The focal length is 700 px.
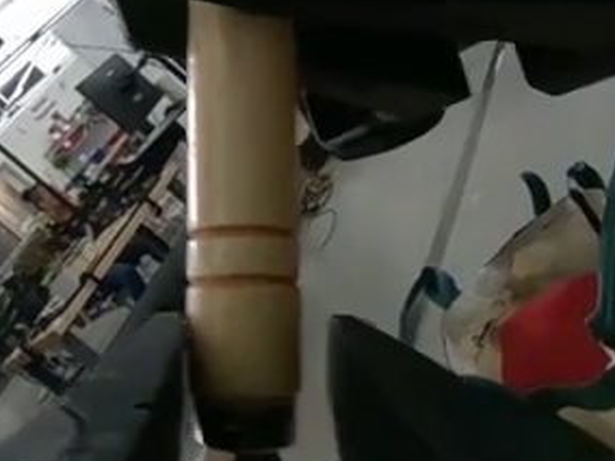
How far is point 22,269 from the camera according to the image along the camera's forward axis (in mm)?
4017

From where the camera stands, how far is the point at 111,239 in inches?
148.63

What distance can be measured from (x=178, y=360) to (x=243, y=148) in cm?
3.3

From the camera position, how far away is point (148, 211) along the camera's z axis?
4.115 m

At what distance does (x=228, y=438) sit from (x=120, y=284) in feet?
12.155

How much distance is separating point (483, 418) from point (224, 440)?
0.127 ft

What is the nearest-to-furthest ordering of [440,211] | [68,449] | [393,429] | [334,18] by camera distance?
[68,449], [393,429], [334,18], [440,211]

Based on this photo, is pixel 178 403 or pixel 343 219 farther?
pixel 343 219

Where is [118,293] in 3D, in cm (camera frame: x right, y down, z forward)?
(-101.7, 33.6, 365.1)

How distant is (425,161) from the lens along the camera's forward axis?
12.168 ft

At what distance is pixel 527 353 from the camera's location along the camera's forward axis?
0.491 m

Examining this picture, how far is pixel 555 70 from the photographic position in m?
0.154

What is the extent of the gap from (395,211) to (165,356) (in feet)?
11.575

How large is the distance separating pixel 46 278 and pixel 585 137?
274.8 cm

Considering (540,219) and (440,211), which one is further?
(440,211)

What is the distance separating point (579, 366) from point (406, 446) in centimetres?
40.6

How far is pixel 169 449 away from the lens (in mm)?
74

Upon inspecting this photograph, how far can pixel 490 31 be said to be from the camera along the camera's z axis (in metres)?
0.119

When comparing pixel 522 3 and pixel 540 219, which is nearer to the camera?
pixel 522 3

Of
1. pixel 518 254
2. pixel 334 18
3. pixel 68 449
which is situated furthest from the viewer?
pixel 518 254

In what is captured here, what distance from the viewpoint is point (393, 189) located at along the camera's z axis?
3.793 metres

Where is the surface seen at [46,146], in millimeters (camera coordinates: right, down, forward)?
(-1739, -563, 4476)

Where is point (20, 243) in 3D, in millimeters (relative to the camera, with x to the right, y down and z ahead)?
(-1842, 84, 4291)
